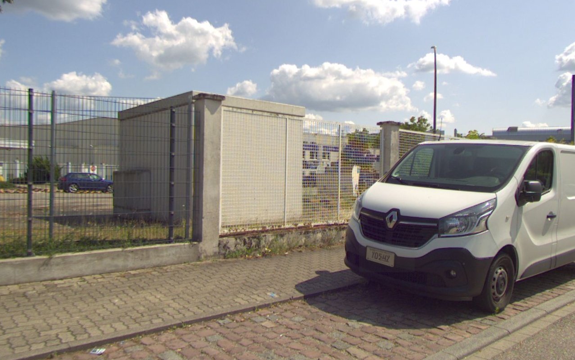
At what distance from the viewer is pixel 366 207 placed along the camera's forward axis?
5.52 meters

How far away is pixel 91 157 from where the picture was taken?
5.62m

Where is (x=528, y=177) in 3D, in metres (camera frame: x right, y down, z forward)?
(3.28, -0.03, 6.15)

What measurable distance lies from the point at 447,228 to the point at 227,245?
3.35 metres

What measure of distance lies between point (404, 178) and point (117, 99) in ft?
13.9

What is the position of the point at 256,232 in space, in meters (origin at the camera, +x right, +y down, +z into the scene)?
(-0.51, 0.83, 7.39)

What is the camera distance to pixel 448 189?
5.21m

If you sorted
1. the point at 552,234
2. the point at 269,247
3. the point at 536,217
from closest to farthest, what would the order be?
the point at 536,217, the point at 552,234, the point at 269,247

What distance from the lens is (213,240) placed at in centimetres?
673

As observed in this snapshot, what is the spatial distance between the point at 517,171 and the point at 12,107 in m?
5.72

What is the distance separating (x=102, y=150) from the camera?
577 centimetres

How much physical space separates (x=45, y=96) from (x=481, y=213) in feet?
19.0

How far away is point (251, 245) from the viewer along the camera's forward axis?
715 cm

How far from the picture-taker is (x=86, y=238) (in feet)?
23.0

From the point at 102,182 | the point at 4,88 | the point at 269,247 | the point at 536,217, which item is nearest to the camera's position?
the point at 4,88

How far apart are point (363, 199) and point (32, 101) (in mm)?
4176

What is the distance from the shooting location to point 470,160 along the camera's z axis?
22.9ft

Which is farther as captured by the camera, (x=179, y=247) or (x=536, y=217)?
(x=179, y=247)

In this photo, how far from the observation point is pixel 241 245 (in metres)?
7.06

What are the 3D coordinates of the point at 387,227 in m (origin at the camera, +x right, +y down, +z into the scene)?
(1.15, 0.53, 5.17)

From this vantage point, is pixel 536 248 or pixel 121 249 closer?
pixel 536 248

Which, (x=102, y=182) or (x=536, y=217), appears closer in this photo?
(x=536, y=217)

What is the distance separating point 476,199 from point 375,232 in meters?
1.18
